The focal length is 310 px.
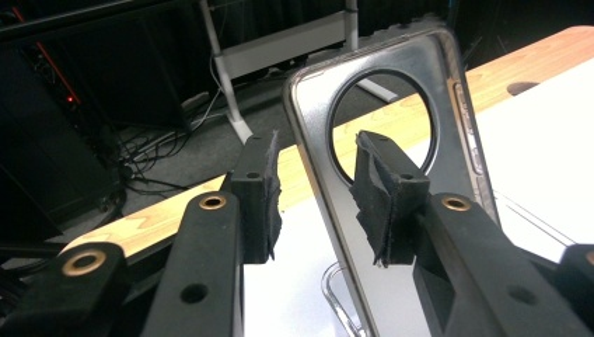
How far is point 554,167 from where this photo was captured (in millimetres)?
254

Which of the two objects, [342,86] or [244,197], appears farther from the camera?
[342,86]

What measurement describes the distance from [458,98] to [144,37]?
1.353 m

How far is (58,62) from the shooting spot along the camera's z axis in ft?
4.346

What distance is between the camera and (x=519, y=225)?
0.712 feet

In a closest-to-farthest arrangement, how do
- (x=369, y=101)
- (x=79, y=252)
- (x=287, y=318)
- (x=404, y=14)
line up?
(x=79, y=252) < (x=287, y=318) < (x=369, y=101) < (x=404, y=14)

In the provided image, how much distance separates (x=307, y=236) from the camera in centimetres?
23.6

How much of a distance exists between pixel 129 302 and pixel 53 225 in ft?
4.639

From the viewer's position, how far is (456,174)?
14.2cm

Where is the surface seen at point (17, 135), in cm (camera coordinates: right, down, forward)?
(-89.7, -10.7, 96.9)

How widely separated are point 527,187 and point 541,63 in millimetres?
287

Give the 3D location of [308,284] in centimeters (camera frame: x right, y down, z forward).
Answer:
(0.8, 7.8, 20.6)

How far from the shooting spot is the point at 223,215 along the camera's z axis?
7.0 cm

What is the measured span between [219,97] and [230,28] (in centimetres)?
42.7

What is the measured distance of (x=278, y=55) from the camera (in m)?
1.596

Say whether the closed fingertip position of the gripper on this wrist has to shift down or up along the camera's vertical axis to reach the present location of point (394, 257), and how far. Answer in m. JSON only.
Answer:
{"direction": "down", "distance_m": 0.024}

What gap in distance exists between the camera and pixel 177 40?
60.20 inches

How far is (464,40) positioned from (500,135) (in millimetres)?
1256

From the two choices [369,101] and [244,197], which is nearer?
[244,197]

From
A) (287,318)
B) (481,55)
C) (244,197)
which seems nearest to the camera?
(244,197)

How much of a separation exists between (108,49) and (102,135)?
44.8 centimetres

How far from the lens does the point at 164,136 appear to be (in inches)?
66.13

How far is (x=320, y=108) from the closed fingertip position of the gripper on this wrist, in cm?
2.7

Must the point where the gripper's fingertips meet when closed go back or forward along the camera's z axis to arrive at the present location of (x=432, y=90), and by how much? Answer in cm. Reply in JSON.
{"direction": "forward", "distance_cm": 2.3}

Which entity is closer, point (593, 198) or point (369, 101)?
point (593, 198)

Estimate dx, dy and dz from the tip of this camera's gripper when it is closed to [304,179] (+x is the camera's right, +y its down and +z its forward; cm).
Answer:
(-0.2, 0.8, 19.0)

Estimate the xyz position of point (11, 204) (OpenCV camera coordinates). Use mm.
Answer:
(-969, 120, 1027)
